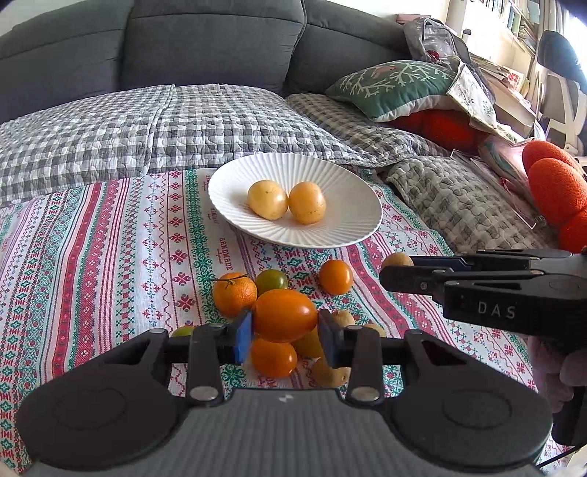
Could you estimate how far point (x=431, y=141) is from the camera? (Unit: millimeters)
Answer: 573
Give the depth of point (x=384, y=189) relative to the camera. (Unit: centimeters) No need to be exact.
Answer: 43
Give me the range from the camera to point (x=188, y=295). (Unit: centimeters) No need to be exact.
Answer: 24
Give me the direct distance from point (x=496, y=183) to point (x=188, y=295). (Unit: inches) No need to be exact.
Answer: 23
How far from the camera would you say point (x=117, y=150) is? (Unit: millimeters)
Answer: 337
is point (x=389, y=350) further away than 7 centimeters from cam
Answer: Yes
